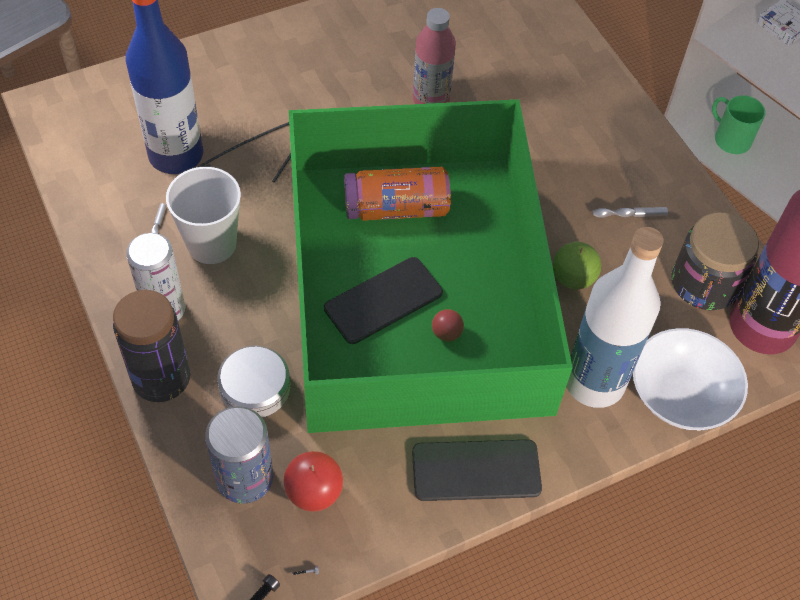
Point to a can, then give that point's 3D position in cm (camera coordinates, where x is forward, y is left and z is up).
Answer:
[156,268], at (133.0, 28.1, 3.6)

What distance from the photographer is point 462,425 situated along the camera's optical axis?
1381mm

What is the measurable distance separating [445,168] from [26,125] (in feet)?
1.921

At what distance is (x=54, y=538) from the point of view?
6.719ft

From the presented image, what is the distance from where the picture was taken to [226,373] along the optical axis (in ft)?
4.487

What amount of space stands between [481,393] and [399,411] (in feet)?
0.324

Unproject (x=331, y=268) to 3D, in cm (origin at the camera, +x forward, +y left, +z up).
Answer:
(149.1, 8.9, 4.1)

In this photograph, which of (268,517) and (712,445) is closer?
(268,517)

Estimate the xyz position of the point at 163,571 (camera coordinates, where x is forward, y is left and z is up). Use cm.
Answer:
(202.3, 41.5, -47.6)

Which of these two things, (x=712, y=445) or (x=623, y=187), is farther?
(x=712, y=445)

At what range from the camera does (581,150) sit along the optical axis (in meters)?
1.616

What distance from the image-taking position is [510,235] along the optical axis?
1530 millimetres

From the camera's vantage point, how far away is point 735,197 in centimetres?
251.4

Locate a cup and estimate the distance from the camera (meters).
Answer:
(202, 206), 1.493 meters

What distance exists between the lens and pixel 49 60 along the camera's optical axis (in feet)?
8.713

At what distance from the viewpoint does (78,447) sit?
214.3cm

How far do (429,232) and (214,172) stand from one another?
292 millimetres

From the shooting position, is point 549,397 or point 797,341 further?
point 797,341

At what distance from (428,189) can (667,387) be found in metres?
0.391
